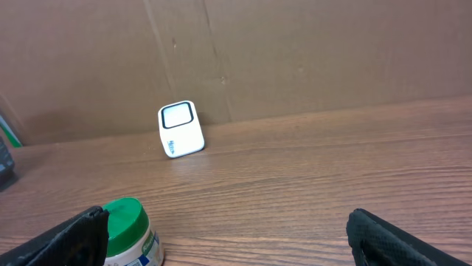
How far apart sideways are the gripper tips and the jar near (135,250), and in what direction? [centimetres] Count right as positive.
-10.7
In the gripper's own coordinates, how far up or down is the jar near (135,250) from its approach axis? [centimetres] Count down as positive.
15.0
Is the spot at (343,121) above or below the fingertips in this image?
above
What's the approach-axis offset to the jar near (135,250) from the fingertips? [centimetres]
10.7
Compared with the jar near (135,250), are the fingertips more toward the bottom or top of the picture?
top
